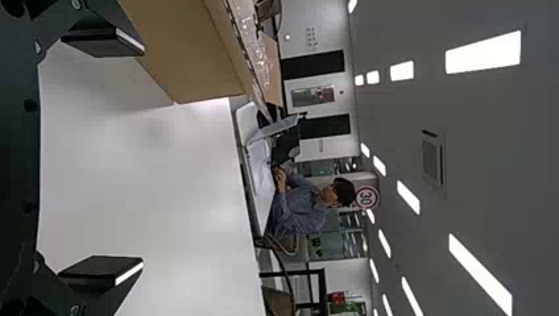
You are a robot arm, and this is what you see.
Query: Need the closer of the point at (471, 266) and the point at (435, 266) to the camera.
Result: the point at (471, 266)
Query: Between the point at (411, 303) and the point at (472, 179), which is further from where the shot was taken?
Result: the point at (411, 303)
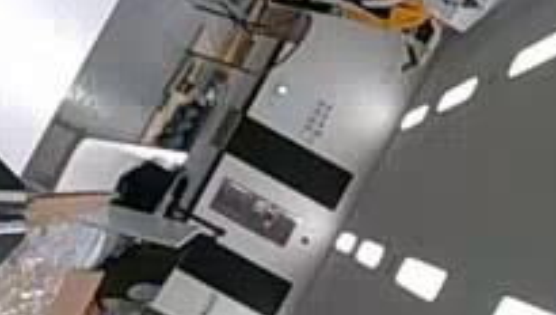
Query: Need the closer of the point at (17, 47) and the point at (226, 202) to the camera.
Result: the point at (17, 47)
